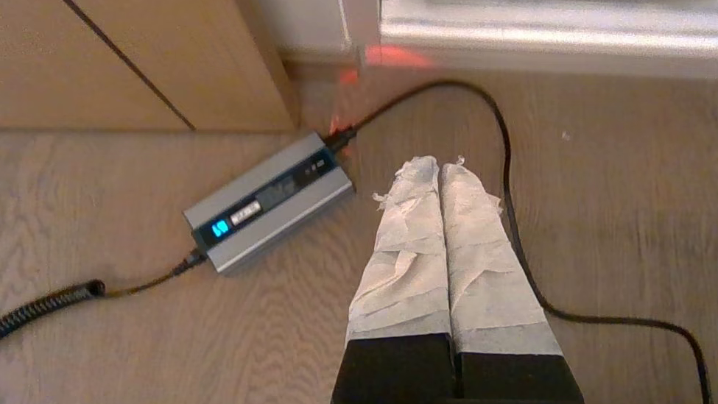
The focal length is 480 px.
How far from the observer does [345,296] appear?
0.678m

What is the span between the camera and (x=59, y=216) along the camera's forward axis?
0.753 meters

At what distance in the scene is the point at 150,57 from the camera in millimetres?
555

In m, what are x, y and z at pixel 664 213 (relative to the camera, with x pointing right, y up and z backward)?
(0.448, -0.017, -0.671)

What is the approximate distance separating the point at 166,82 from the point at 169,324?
333 mm

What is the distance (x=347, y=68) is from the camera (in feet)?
2.451

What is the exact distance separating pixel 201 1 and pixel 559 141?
0.530 m

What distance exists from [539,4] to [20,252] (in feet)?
2.816

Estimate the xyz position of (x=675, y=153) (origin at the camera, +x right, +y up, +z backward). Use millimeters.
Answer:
(480, 74, -692)

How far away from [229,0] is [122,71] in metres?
0.212

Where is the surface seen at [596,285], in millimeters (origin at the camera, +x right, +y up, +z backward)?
(335, -118, -652)

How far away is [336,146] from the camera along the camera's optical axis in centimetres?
72.0

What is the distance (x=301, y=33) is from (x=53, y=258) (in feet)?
1.628

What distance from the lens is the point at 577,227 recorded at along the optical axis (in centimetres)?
67.5

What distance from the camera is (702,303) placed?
0.633 meters

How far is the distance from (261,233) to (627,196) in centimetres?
53.0

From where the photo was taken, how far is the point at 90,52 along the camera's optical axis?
0.552 metres

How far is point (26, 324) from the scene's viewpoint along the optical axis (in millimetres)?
693
